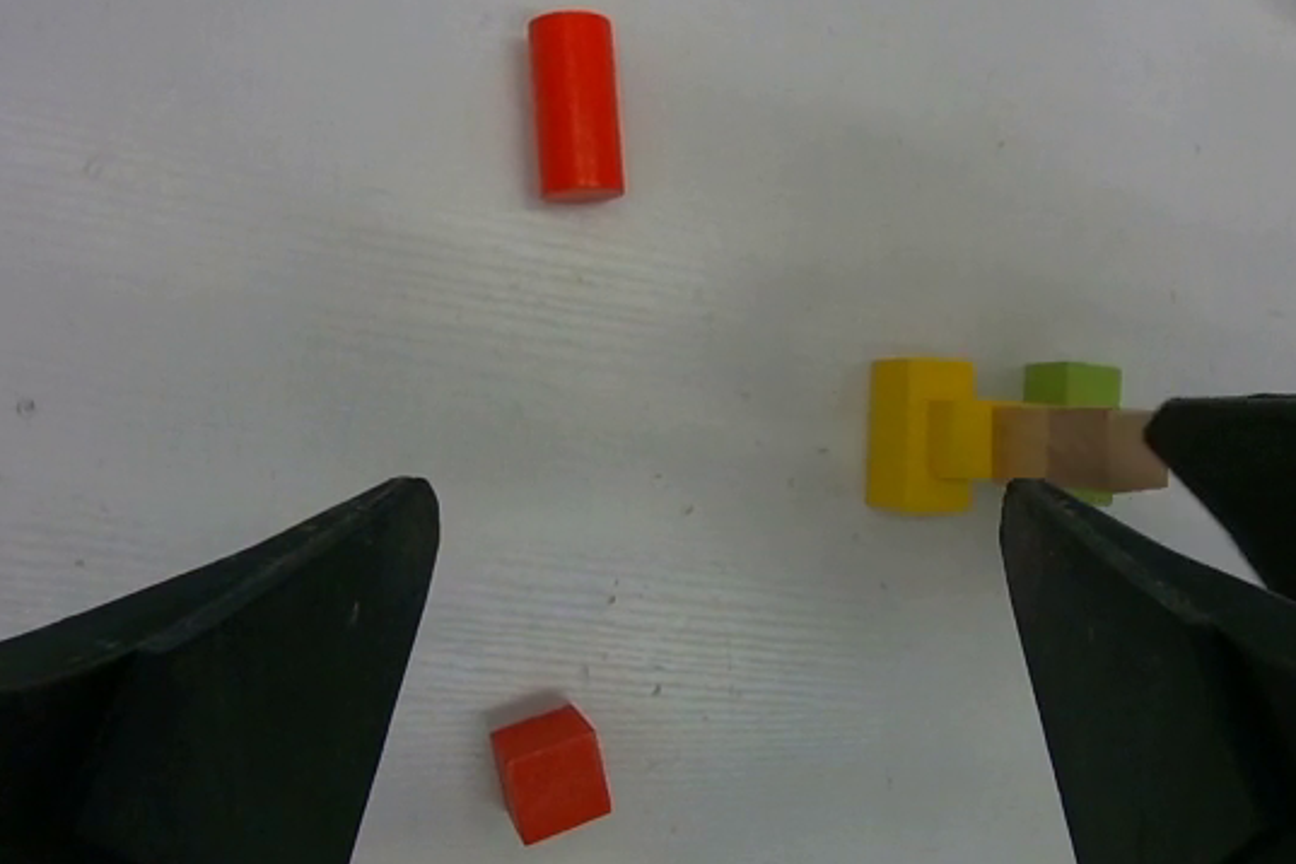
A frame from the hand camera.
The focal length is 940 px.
3D dist the red block at column 549, row 754 to the green block at column 1053, row 382	8 inches.
true width of the red block at column 549, row 754	1 inch.
the green block at column 1053, row 382 depth estimate	13 inches.
the red block at column 549, row 754 distance from viewpoint	10 inches.
